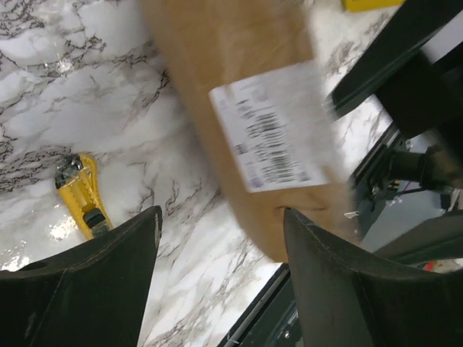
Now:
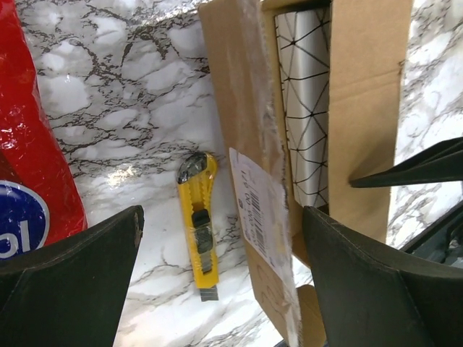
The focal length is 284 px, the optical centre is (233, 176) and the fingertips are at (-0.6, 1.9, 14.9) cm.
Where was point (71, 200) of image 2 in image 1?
out of view
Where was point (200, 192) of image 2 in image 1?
[84, 192]
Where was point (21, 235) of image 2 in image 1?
out of view
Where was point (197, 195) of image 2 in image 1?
[82, 196]
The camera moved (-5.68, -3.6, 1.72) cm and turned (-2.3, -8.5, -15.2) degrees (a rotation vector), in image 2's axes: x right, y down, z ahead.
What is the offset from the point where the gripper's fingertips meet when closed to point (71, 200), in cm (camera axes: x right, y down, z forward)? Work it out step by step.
Match in image 1: out of view, so can't triangulate
Estimated depth ~ 16.7 cm
Right of the camera = (x - centre x) * depth / focal length = (71 - 233) * 16.7 / 284 = -9.5 cm
Down from the camera = (y - centre y) * depth / focal length = (200 - 176) * 16.7 / 284 = 1.4 cm
Offset = (right, down, depth) - fingertips = (-9.5, 1.4, 16.7) - (-0.6, 1.9, 14.9) = (-8.9, -0.5, 1.8) cm
Would closing now pinch that exact spot? no
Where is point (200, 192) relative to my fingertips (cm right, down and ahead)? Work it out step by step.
Match in image 1: (84, 192)
Lens distortion: small
With the camera's turn undone = (84, 192) rotated by (2.3, 8.5, 15.2) degrees = (136, 148)
Disparity in x = 136 - 200 = -64 px
Pixels from centre = 136 - 233 = -97 px
Depth = (focal length * move right - pixels from centre * move ahead) / disparity = (284 * (-5.68) - (-97) * 1.72) / (-64) = (-1613.12 - (-166.84)) / (-64) = -1446.28 / (-64) = 22.6 cm
Right of the camera = (x - centre x) * depth / focal length = (200 - 233) * 22.6 / 284 = -2.6 cm
Down from the camera = (y - centre y) * depth / focal length = (192 - 176) * 22.6 / 284 = 1.3 cm
Offset = (right, down, depth) - fingertips = (-2.6, 1.3, 22.6) - (-0.6, 1.9, 14.9) = (-2.0, -0.6, 7.7) cm
Would closing now pinch that exact spot? no
